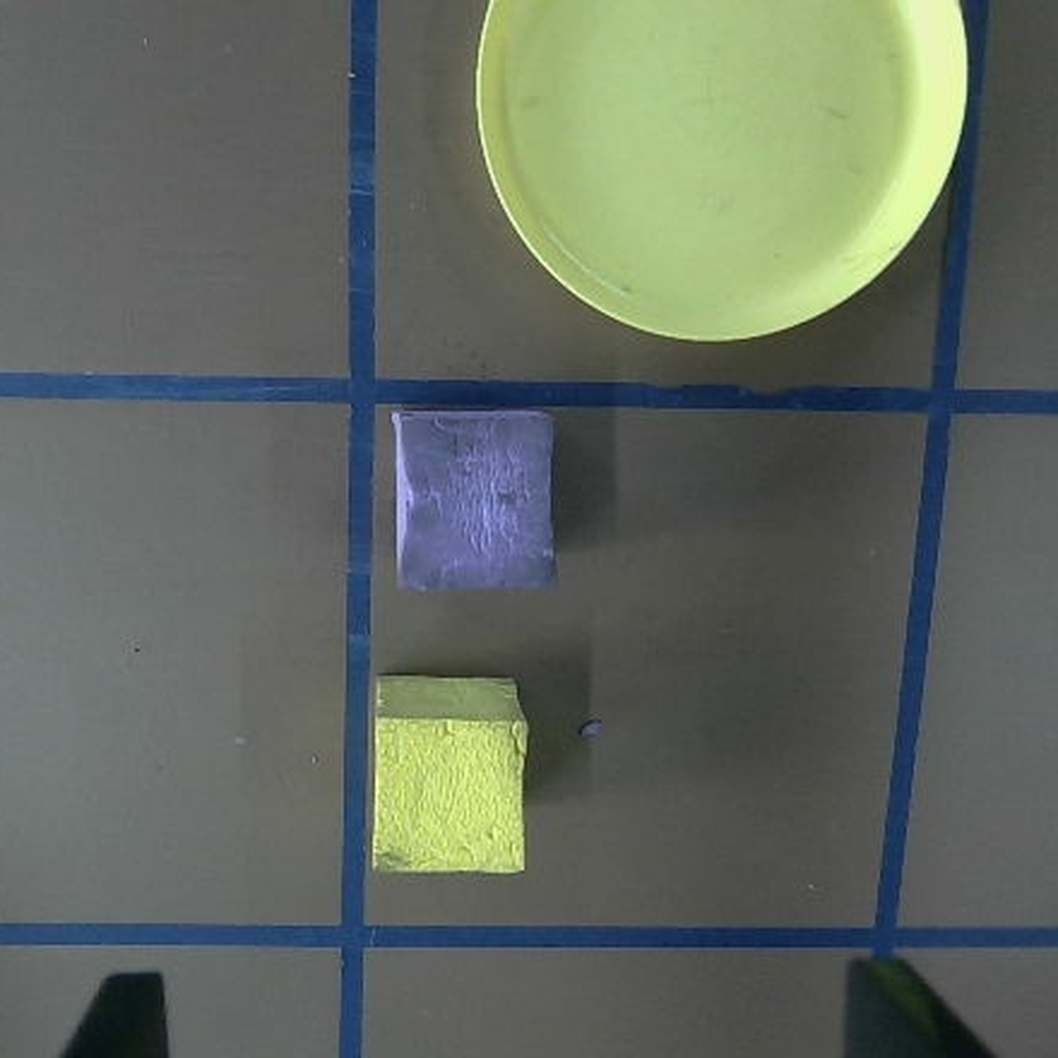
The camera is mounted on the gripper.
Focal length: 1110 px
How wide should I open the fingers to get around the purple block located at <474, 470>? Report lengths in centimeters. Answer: 5.4
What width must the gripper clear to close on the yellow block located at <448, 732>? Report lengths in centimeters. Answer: 5.4
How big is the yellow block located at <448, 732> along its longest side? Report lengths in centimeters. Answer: 7.7
